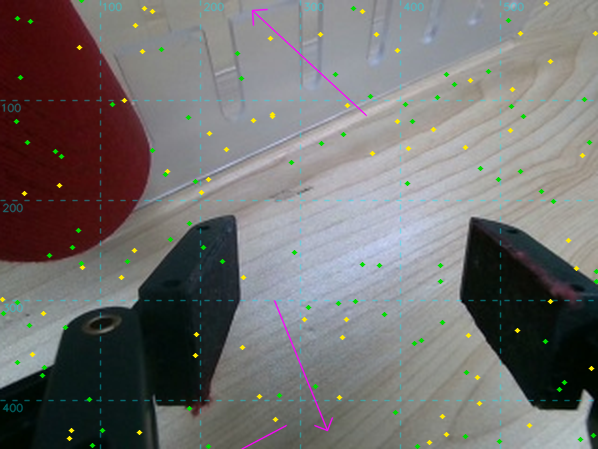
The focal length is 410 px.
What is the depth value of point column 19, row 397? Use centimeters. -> 6.4
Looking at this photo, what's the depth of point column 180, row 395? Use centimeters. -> 7.9
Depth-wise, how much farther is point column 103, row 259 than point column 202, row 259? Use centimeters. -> 12.8
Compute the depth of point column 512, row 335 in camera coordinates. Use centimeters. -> 8.5
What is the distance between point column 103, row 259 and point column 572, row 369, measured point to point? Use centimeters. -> 20.5
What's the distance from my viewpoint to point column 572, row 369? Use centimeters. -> 7.3
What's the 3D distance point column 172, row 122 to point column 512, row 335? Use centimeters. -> 17.5
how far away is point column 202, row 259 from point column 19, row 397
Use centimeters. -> 3.7
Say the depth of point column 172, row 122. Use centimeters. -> 20.1
